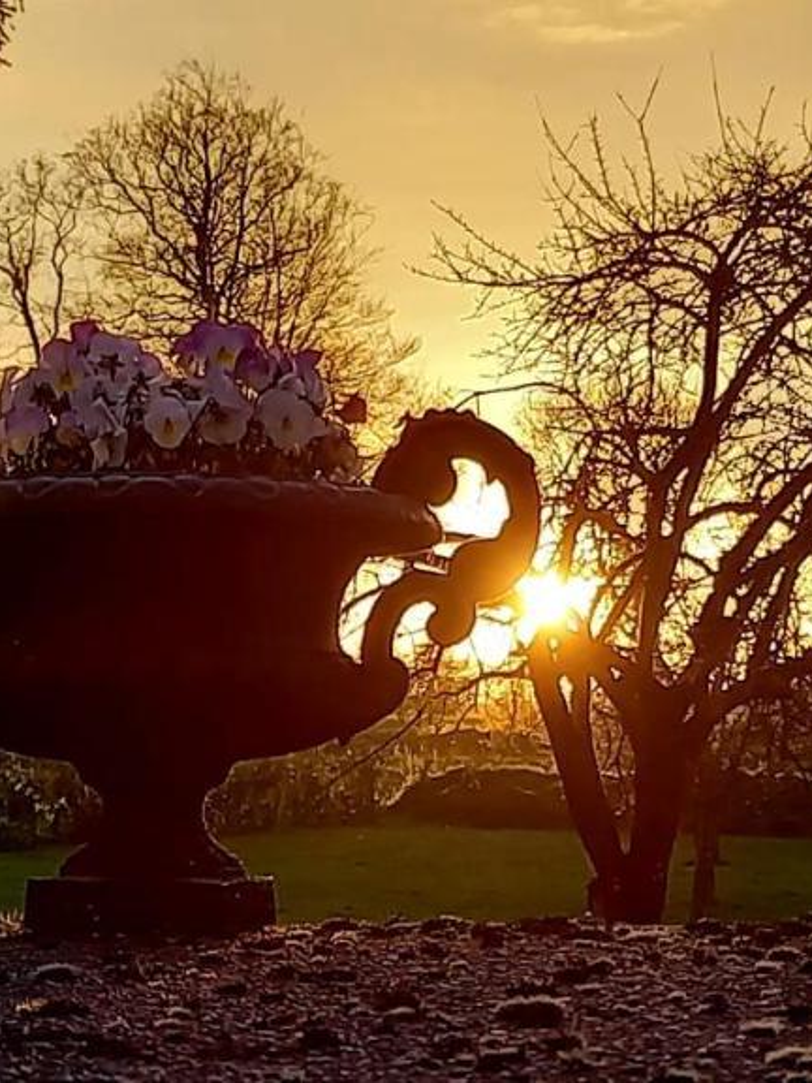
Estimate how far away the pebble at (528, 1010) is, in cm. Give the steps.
Edges: (494, 1012), (570, 1012)
Real size ≈ 14.5 cm
Apparent size = 570 − 494 = 76 px
Focal length ≈ 2260 px
Depth = focal length × real size ÷ apparent size = 2260 × 14.5 ÷ 76 = 431.2 cm
